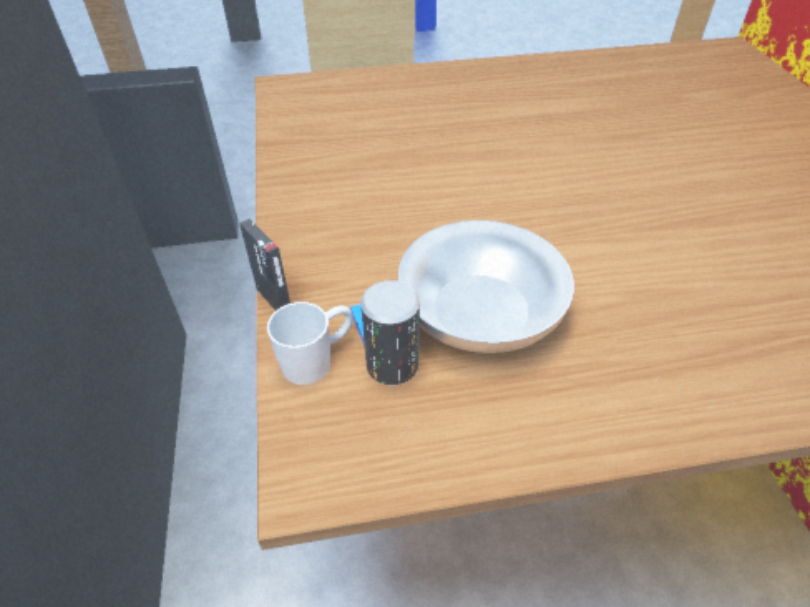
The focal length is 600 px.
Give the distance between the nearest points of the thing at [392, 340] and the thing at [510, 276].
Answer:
roughly 0.007 m
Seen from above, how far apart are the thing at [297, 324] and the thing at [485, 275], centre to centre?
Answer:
roughly 0.247 m
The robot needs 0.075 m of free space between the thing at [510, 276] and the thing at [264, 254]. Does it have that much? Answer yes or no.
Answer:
yes
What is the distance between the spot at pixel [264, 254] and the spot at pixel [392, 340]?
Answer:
roughly 0.201 m
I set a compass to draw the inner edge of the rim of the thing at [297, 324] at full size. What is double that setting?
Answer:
roughly 0.067 m
